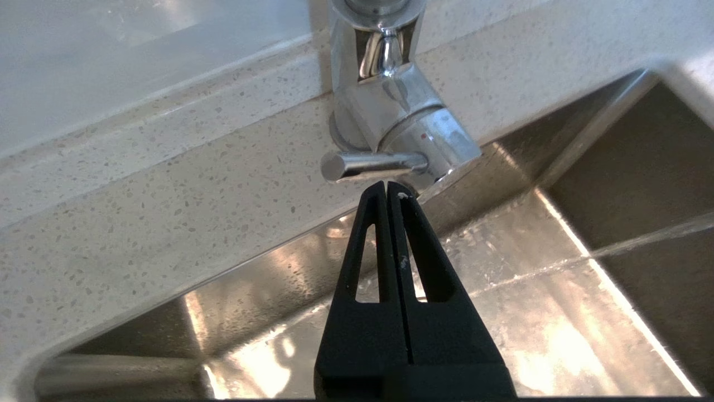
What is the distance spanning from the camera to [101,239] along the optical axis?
0.746 feet

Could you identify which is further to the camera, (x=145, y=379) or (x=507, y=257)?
(x=507, y=257)

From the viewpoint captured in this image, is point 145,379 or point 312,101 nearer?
point 312,101

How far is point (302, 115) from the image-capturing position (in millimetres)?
264

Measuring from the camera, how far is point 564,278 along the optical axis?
43.6cm

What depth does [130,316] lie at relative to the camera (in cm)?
21.6

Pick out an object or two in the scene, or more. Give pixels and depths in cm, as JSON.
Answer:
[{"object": "lever", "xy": [374, 165], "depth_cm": 15.0}]

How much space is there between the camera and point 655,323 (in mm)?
397

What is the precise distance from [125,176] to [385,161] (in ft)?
0.613

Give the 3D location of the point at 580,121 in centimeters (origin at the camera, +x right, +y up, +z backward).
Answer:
(20.6, 7.8, -33.4)

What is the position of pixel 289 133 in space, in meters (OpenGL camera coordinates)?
(-0.048, 0.052, -0.258)

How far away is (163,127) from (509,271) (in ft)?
1.296

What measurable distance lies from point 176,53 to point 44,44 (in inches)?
2.18

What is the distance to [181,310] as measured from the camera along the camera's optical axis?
24.2 cm

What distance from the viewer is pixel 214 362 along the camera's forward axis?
1.322 ft

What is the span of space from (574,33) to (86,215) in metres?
0.385

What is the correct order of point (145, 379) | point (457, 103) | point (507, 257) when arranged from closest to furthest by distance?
point (457, 103), point (145, 379), point (507, 257)

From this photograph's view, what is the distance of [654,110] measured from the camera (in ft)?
1.004
